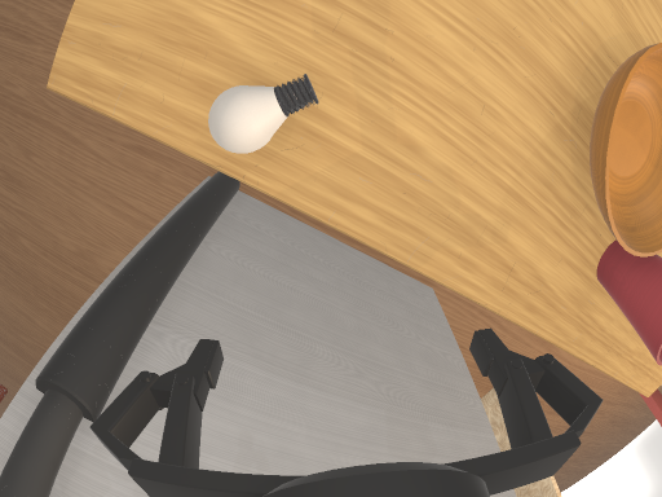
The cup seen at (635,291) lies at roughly 17.3 centimeters from the camera.
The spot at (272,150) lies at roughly 18.1 centimeters from the camera.
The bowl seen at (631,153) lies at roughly 17.3 centimeters from the camera.
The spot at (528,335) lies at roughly 135.4 centimeters from the camera.
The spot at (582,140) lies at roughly 17.5 centimeters from the camera.
